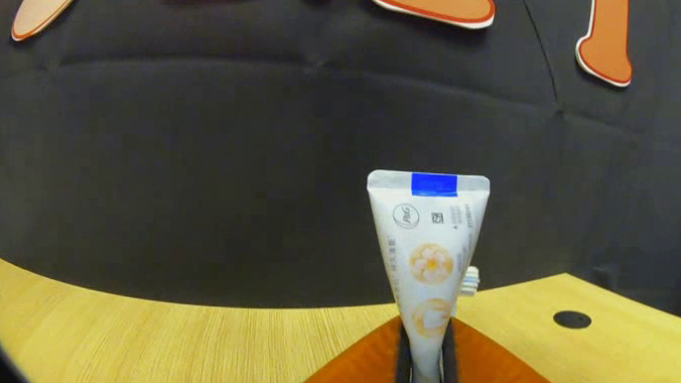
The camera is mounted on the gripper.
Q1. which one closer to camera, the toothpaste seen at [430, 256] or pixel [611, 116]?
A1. The toothpaste seen at [430, 256]

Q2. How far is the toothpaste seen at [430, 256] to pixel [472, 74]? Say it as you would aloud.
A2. Twenty-nine centimetres

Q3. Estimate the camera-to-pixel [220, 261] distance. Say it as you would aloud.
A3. Thirty-three centimetres

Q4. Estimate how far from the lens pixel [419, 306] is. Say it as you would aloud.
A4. Ten centimetres

